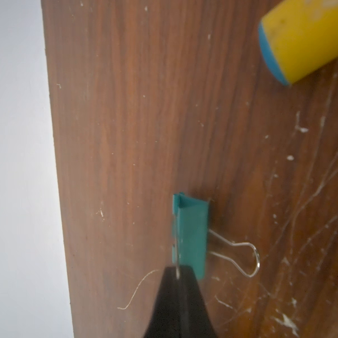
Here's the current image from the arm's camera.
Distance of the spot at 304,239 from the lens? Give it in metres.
About 0.093 metres
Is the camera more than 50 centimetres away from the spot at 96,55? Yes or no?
No
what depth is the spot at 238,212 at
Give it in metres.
About 0.115 metres
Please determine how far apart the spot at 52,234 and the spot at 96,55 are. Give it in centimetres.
About 38.1 centimetres
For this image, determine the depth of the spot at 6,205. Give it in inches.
About 14.0 inches
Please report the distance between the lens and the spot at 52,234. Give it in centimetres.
About 42.6 centimetres
